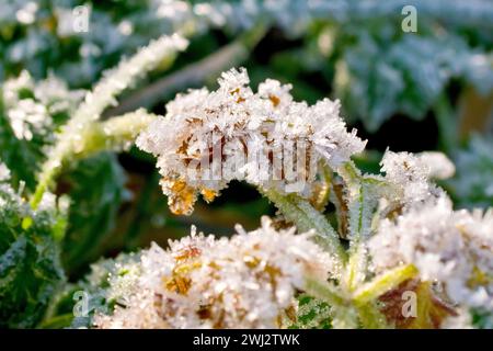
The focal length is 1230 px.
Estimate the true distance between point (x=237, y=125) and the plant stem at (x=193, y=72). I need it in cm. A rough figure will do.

Close to 9 cm.

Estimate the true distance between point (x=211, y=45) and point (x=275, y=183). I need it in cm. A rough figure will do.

Close to 11 cm.

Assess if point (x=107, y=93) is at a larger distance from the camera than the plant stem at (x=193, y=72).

No

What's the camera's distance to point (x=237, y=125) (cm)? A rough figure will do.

I'd estimate 12 cm.

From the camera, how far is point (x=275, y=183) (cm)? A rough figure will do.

Maybe 12 cm.

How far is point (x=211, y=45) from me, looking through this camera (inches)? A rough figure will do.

The depth is 9 in.

